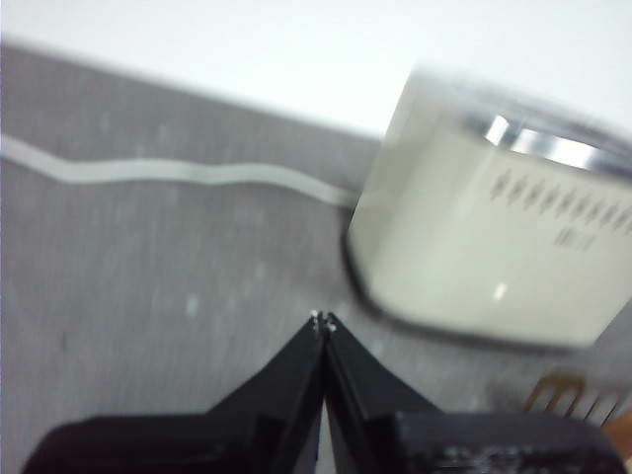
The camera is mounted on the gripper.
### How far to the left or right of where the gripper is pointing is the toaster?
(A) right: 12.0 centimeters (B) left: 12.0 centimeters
(A)

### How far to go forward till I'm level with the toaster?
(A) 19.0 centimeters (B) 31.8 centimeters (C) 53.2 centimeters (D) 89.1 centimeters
(A)

